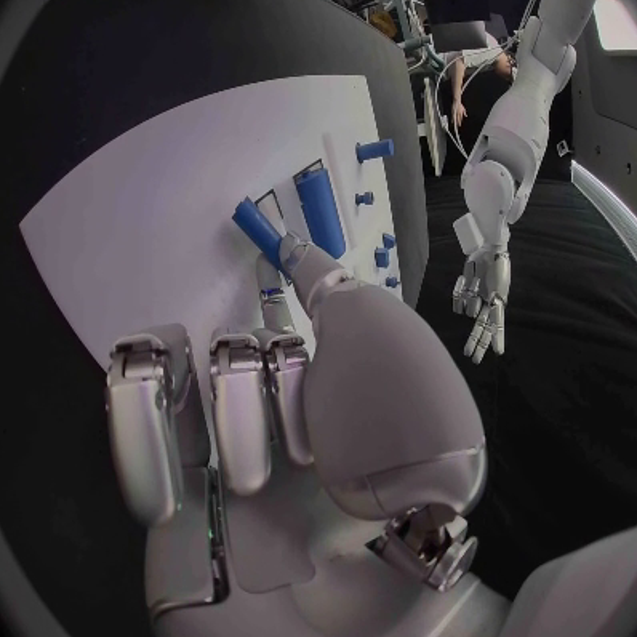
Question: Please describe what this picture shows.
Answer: The picture shows a close view of a metallic robotic hand holding a blue piece over a white board with other blue pieces, while a second robotic arm hangs at the right above a black surface.

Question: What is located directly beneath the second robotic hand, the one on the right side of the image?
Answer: A black, fabric-like surface lies beneath the robotic hand on the right.

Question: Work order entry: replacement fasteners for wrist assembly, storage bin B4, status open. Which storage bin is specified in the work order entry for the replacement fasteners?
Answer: The work order entry specifies storage bin B4.

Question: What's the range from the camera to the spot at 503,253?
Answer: 25.9 cm

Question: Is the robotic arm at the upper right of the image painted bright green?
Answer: No, the robotic arm at the upper right is light grey or white rather than bright green.

